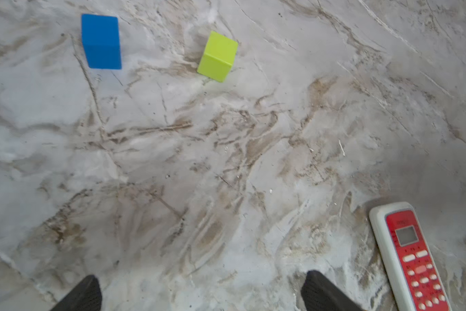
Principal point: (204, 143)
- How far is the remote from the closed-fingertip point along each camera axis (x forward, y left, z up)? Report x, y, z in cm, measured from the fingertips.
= (12.9, -21.0, -6.6)
